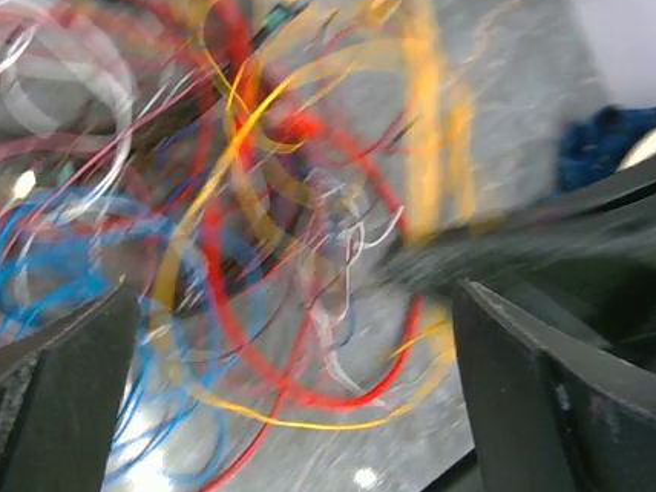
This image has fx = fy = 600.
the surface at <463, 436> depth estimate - 44 cm
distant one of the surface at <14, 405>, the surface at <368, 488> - the surface at <368, 488>
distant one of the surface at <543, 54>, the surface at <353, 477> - the surface at <543, 54>
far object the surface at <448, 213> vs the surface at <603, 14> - the surface at <603, 14>
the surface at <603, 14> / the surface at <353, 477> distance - 58 cm
